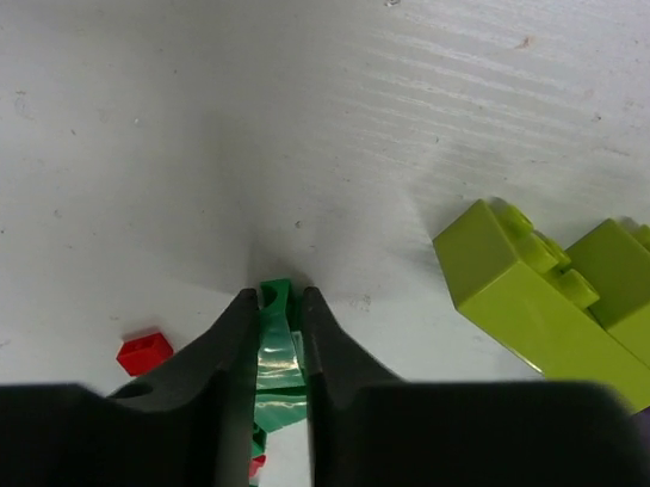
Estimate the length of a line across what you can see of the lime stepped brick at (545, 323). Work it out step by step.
True size: about 2.4 cm
Edge pixels: (518, 354), (585, 279)
Size in pixels = sqrt((585 - 518)^2 + (354 - 279)^2) = 101 px
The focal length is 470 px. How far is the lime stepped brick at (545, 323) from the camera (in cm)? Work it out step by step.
Depth = focal length * true size / size in pixels = 470 * 2.4 / 101 = 11.2 cm
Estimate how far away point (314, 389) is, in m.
0.079
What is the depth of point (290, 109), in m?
0.121
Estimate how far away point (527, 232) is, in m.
0.117
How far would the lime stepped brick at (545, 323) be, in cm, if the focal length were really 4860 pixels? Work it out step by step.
Depth = focal length * true size / size in pixels = 4860 * 2.4 / 101 = 115.5 cm
